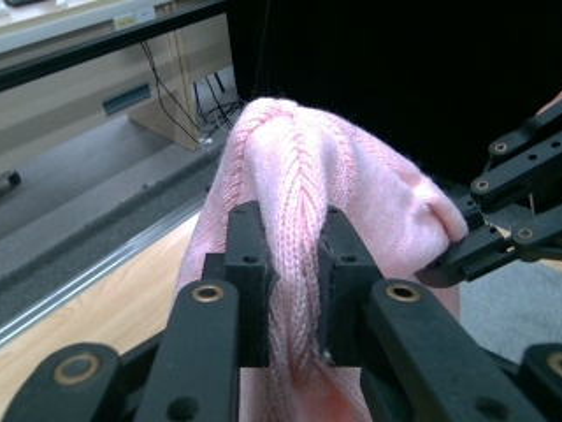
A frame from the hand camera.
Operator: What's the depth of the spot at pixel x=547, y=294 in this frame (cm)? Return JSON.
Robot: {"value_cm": 50.1}
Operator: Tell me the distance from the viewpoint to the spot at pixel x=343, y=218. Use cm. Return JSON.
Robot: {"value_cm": 9.9}
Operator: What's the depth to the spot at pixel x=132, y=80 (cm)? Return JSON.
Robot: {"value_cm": 143.1}
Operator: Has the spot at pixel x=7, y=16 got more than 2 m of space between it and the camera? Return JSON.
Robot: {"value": false}
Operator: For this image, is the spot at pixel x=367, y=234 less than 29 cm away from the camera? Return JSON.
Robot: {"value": true}
